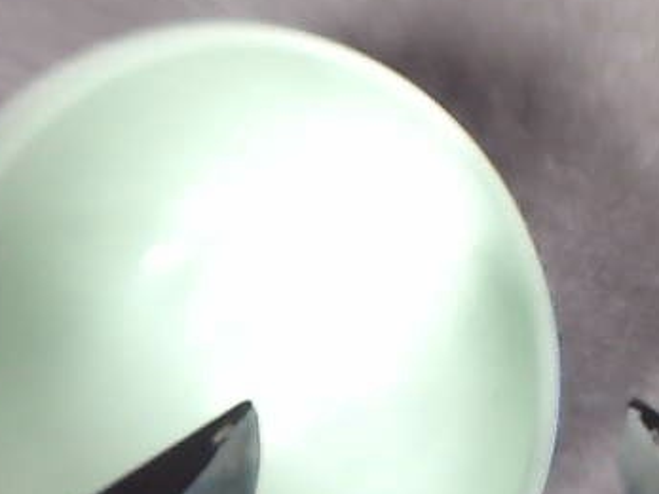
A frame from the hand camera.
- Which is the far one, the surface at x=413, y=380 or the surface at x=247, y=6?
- The surface at x=247, y=6
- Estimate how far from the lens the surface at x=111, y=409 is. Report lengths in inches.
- 8.8 inches
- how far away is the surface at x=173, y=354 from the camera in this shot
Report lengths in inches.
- 9.2 inches
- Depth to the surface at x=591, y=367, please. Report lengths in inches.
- 8.5 inches
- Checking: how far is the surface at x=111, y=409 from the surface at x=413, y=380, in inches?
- 3.0 inches
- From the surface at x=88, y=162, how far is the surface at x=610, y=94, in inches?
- 5.2 inches
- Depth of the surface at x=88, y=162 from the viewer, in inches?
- 8.4 inches
